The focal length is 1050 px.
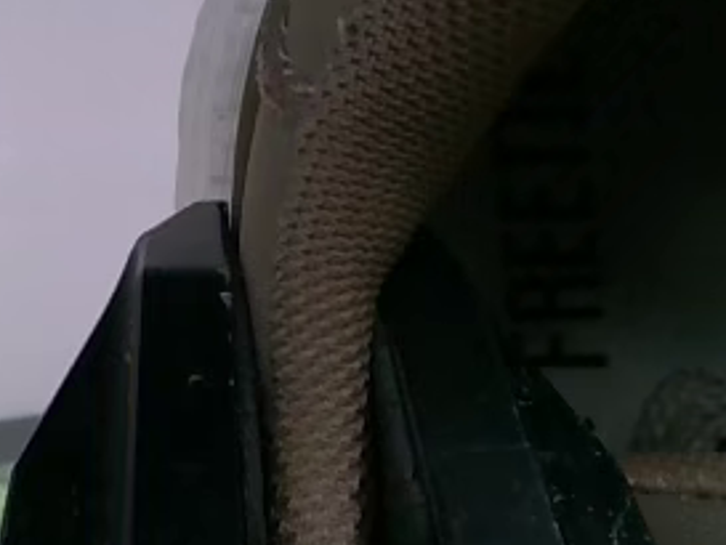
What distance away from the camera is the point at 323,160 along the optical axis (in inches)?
2.65

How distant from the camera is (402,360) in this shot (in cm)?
7.2

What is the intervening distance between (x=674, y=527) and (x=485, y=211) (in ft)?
0.116

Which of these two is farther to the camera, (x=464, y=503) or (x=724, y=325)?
(x=724, y=325)

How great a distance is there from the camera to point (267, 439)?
71 mm

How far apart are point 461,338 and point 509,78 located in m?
0.018

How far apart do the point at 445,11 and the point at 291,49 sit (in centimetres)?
1.0

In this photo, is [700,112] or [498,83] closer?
[498,83]

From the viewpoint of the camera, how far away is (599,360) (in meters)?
0.113

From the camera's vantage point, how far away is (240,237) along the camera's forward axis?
0.075 metres

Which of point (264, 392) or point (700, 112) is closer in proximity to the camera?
point (264, 392)

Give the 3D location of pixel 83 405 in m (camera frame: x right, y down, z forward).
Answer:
(-0.018, 0.009, 0.067)

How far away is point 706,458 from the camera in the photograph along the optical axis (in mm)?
93

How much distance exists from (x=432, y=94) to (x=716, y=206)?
0.191ft

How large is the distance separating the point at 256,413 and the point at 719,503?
0.041 meters

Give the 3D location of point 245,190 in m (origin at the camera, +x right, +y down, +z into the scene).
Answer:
(-0.008, -0.006, 0.072)

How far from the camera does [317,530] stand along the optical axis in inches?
2.73

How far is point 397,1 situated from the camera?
6.2 cm

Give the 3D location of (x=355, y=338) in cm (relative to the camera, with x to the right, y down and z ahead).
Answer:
(-0.1, 0.4, 7.2)

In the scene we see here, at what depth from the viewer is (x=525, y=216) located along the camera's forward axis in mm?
111

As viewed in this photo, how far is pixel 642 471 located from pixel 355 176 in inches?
1.53
